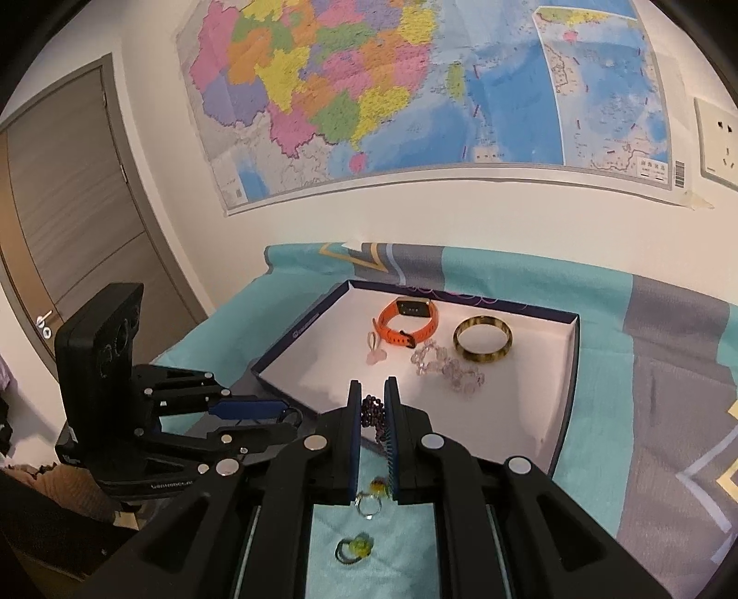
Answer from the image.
100 mm: is the watch located at x=403, y=306 wider than that?
Answer: Nope.
How far from the camera would you say the watch located at x=403, y=306 is, in mm?
Answer: Roughly 330 mm.
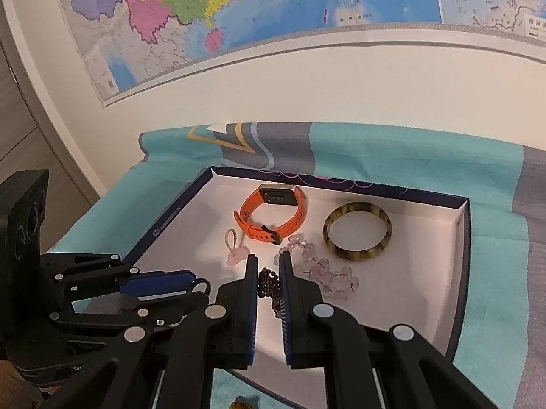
How far from the camera would you say the watch located at x=273, y=194 is, in mm?
Answer: Roughly 270 mm.
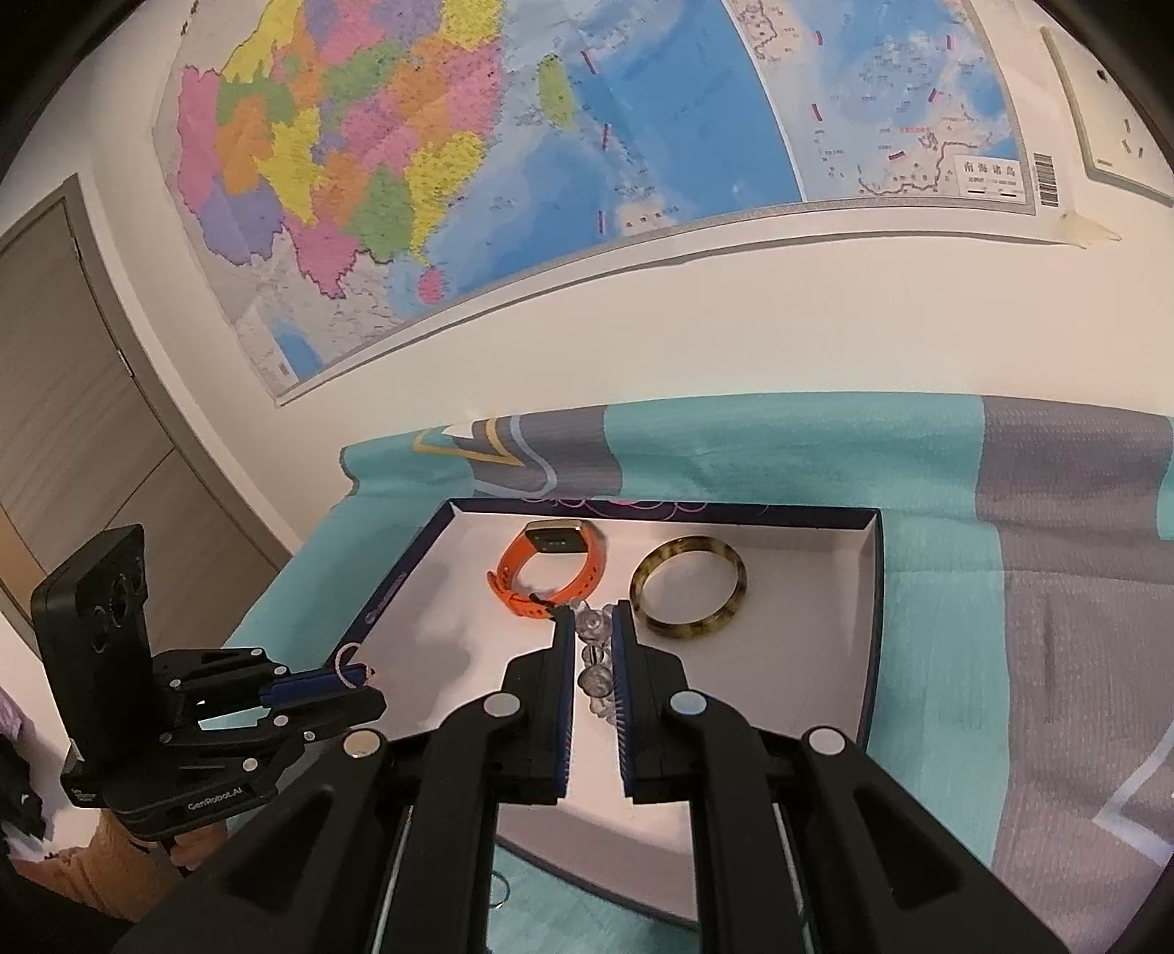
How far from the camera would you say the orange watch located at x=544, y=534 is, in mm?
Answer: Roughly 280 mm.
